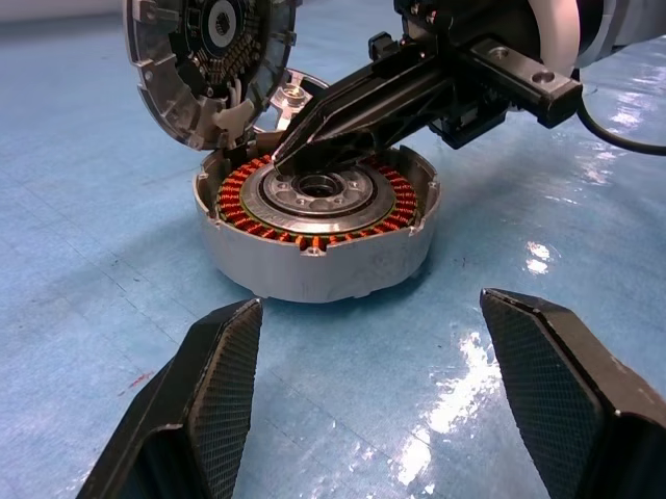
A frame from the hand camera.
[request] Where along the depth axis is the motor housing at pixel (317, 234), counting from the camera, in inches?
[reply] 5.3
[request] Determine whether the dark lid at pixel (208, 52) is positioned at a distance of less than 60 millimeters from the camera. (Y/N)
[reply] N
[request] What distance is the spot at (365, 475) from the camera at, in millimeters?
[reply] 107
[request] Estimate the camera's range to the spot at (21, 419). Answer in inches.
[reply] 4.4
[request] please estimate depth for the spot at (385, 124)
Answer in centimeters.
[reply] 15.0
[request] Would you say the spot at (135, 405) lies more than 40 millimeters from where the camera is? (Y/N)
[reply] Y
